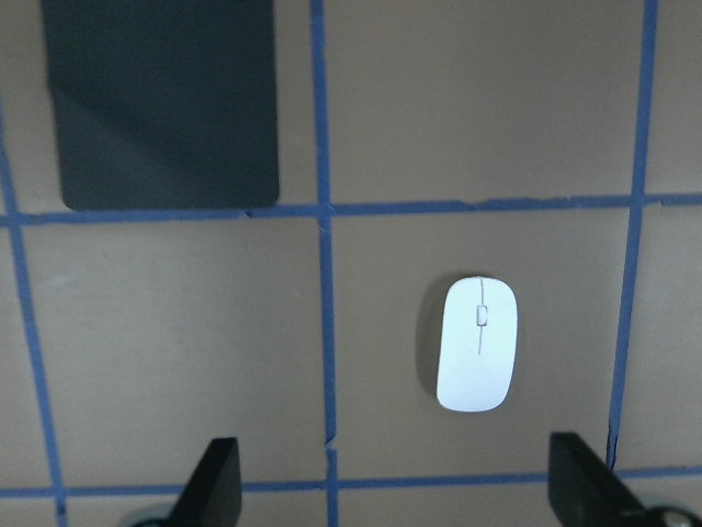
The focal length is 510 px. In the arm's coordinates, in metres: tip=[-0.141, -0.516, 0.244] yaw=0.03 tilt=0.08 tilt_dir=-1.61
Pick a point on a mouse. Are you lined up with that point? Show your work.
Mouse: pixel (478, 326)
Going straight down, the gripper lands at: (370, 283)
Error right in the picture ≈ 0.082 m
Error up in the picture ≈ -0.031 m
Picture right, in the arm's axes = (cos(yaw), sin(yaw)) = (cos(0.03), sin(0.03)) = (1.000, 0.030)
Picture up, in the arm's axes = (-sin(yaw), cos(yaw)) = (-0.030, 1.000)
Move = error right × picture right + error up × picture up = 0.082 × (1.000, 0.030) + (-0.031) × (-0.030, 1.000) = (0.083, -0.029) m
New position = tip + move = (-0.141, -0.516) + (0.083, -0.029) = (-0.058, -0.545) m
Distance to move = √(0.083² + (-0.029)²) = 0.088 m
Lined up (within 0.02 m)? 0.088 ≥ 0.02, so no
